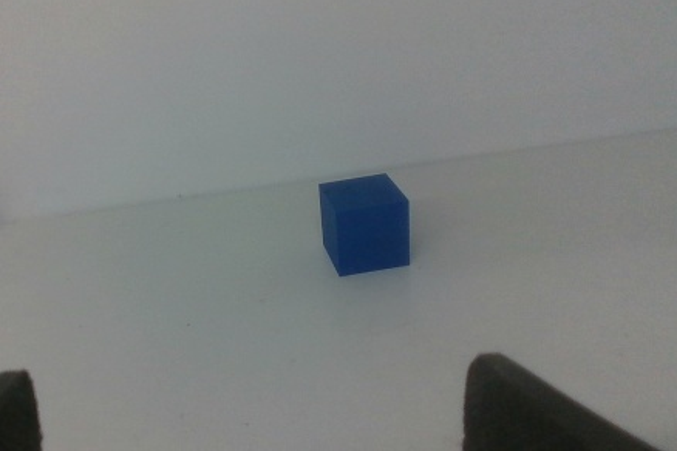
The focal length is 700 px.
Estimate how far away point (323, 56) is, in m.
0.606
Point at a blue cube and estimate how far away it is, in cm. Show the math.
Position in the image: (368, 223)
Edges: (359, 178), (373, 270)
Size in pixels = √((373 − 359)² + (270 − 178)²) = 93 px
Real size ≈ 6.7 cm
Distance = focal length × real size ÷ size in pixels = 700 × 6.7 ÷ 93 = 50.4 cm
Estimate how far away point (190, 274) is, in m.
0.530
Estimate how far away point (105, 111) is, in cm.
62.1
